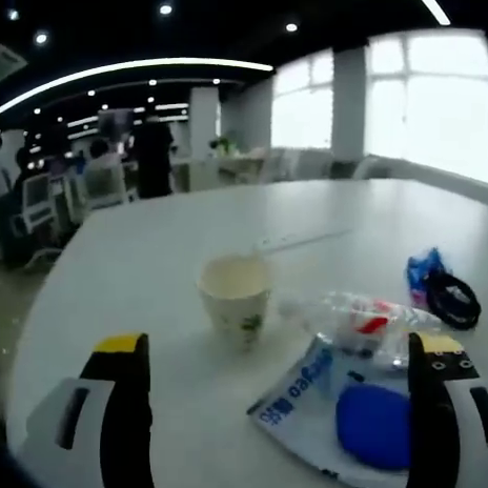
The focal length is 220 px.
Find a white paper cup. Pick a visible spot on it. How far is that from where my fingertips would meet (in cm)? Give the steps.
Where the fingertips would meet: at (272, 327), depth ≈ 12.4 cm
White paper cup: at (234, 284), depth ≈ 20.1 cm
Forward = object depth − fingertip depth = 20.1 − 12.4 = 7.7 cm
Right of the fingertips ≈ -3.7 cm
Down from the fingertips ≈ -1.0 cm
Total distance = √(forward² + right² + down²) = √(7.7² + (-3.7)² + (-1.0)²) = 8.6 cm
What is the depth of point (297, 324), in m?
0.24
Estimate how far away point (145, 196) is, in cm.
215.2
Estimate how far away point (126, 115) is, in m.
2.13
